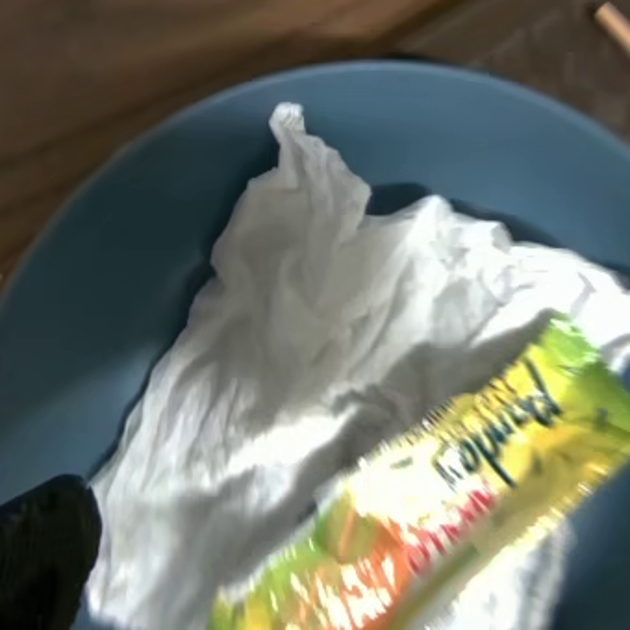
Input: Estimate how far the small pale blue bowl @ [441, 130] sits to the left or right of the gripper tips.
Output: 0.8 in right or so.
Input: Where is the small pale blue bowl vertically relative to where my hand is pointing, in the wrist camera image?
Output: Just 1.6 in up.
